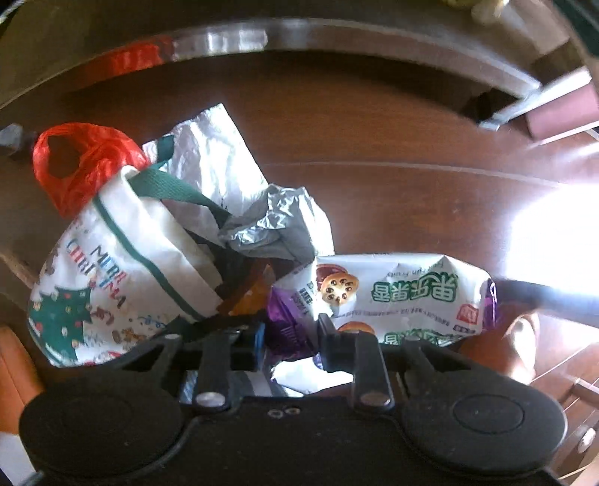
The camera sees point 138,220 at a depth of 154 millimeters.
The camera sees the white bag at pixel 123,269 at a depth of 154 millimeters.
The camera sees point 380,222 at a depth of 228 millimeters.
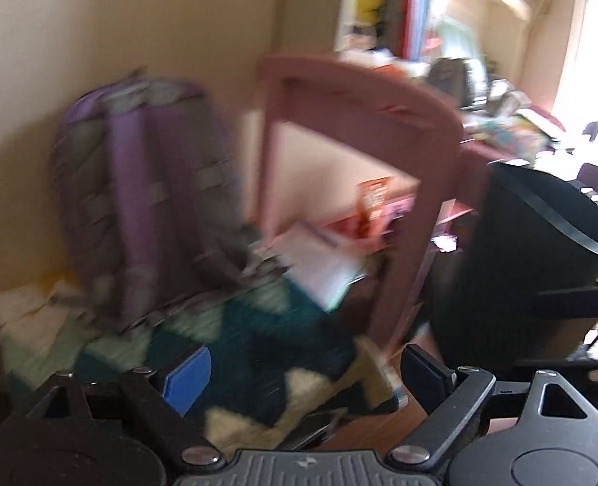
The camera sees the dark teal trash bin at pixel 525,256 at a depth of 351 millimeters.
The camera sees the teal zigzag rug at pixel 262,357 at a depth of 574 millimeters.
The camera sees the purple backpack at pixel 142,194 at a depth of 573 millimeters.
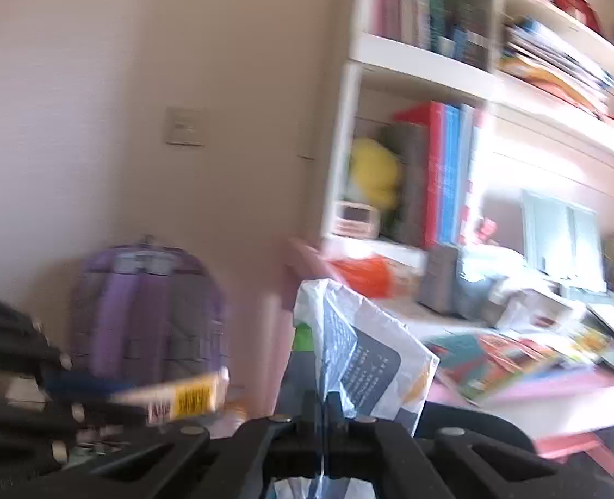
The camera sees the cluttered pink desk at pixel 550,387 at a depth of 433 millimeters.
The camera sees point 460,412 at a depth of 347 millimeters.
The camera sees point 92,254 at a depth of 842 millimeters.
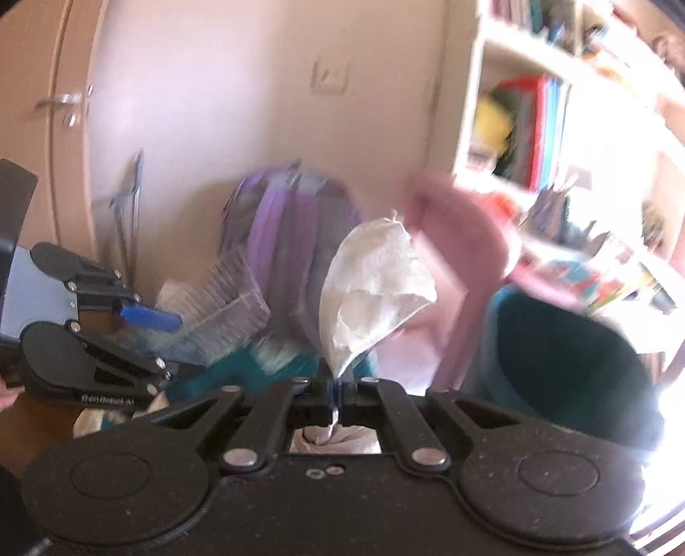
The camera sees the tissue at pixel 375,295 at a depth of 112 millimeters.
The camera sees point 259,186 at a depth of 727 millimeters.
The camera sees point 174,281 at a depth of 907 millimeters.
